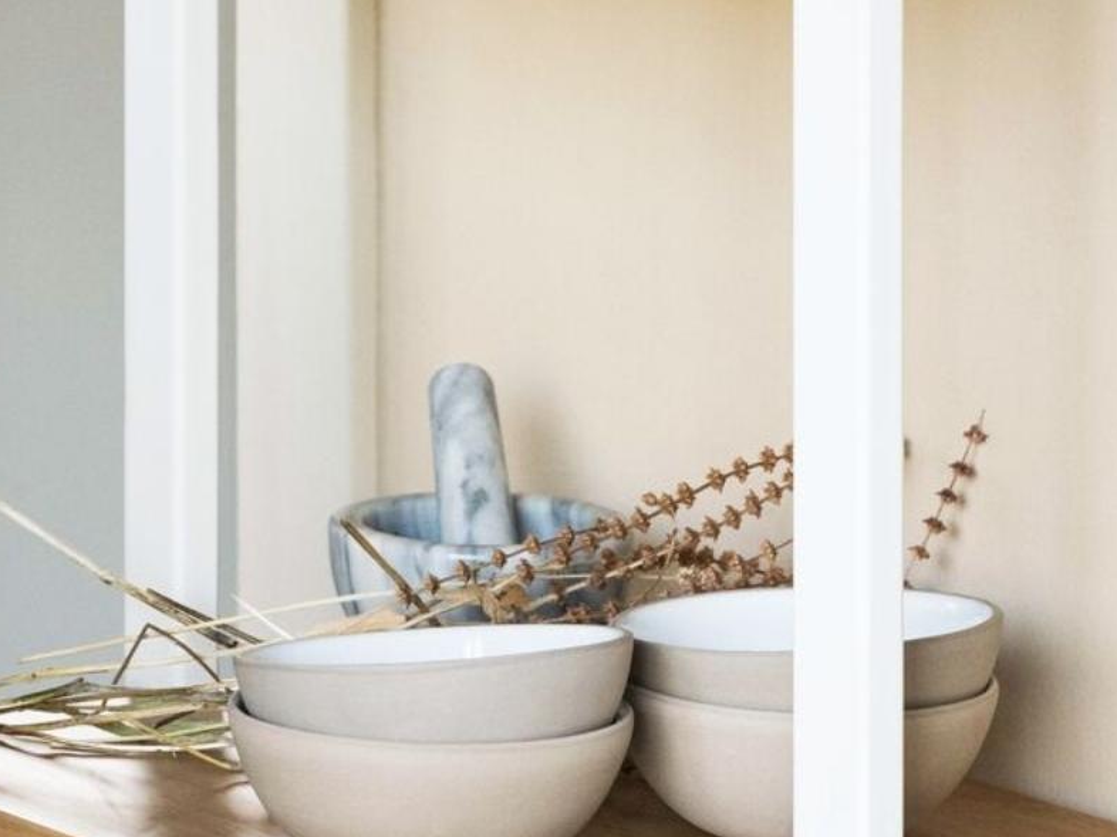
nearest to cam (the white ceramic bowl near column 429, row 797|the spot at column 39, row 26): the white ceramic bowl near column 429, row 797
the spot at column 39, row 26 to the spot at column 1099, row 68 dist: 5 feet
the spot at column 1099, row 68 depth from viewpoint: 7 feet
